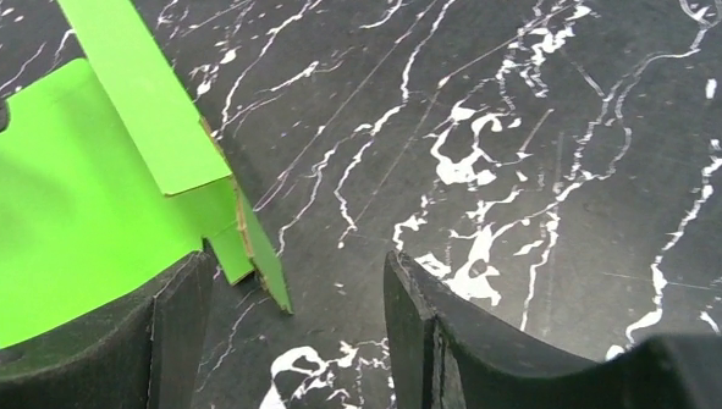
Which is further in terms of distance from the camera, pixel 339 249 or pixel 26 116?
pixel 26 116

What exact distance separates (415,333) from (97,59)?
14.9 cm

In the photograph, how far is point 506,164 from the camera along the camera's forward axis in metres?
0.239

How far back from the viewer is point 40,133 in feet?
0.880

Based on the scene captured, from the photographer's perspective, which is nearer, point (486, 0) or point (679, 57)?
point (679, 57)

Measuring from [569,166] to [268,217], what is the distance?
134 millimetres

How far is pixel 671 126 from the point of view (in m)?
0.238

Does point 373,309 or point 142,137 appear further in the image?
point 373,309

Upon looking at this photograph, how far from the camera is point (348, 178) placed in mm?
243

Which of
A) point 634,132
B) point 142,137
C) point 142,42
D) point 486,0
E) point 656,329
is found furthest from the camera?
point 486,0

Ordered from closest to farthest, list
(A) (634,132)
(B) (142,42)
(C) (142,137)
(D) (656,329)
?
(C) (142,137) → (B) (142,42) → (D) (656,329) → (A) (634,132)

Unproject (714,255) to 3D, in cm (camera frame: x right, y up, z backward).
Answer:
(13.8, -2.0, -21.6)

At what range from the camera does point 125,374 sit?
79 mm

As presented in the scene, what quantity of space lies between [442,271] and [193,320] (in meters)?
0.124

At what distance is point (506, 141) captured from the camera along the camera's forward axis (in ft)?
0.797

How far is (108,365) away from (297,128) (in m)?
0.192

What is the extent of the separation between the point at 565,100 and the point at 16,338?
27.0 centimetres

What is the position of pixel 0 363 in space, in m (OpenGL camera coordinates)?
(-0.048, -0.021, -0.067)

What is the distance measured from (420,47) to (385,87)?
29mm

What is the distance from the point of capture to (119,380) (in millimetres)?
76

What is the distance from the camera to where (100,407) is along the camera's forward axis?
0.069 m

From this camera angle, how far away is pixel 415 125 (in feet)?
0.820

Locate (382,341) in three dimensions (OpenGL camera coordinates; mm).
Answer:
(8, -55, -214)
